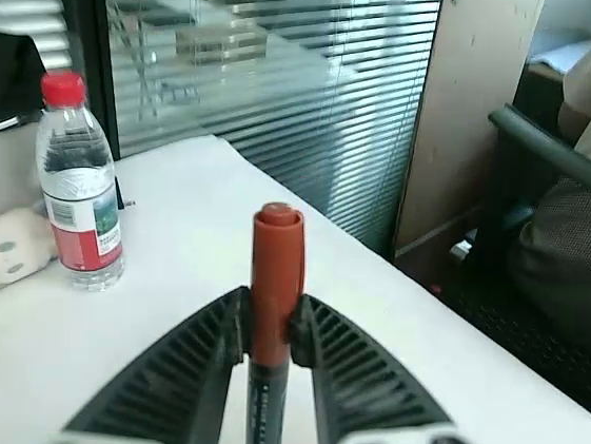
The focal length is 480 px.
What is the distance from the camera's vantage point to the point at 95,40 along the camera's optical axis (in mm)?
548

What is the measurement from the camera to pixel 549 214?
2.155ft

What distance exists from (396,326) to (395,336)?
0.015 meters

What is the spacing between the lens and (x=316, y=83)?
0.858 meters

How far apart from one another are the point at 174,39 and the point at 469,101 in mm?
663

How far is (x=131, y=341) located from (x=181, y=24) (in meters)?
0.416

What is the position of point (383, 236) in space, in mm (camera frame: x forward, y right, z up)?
(1329, 243, -41)

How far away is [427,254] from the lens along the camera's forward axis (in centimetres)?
120.1

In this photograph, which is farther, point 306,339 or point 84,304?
point 84,304

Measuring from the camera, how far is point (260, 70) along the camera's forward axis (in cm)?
75.8

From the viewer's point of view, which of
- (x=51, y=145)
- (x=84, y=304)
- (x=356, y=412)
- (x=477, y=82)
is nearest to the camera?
(x=356, y=412)

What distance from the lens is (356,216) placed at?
1.182 metres

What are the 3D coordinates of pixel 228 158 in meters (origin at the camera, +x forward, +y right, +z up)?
(0.689, -0.098, 0.092)

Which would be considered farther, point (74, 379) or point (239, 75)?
point (239, 75)

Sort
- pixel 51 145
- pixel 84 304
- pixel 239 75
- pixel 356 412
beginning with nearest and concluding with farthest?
pixel 356 412
pixel 51 145
pixel 84 304
pixel 239 75

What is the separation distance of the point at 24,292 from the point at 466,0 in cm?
82.6

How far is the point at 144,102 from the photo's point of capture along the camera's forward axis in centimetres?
64.9

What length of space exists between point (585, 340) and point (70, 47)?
713 millimetres

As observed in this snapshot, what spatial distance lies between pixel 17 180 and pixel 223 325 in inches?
15.15

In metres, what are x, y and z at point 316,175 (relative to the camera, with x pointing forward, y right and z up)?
(0.998, 0.044, 0.097)

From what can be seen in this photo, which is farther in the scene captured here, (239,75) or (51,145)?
(239,75)

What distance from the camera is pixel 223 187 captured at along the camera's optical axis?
0.636 metres

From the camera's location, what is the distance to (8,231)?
16.50 inches
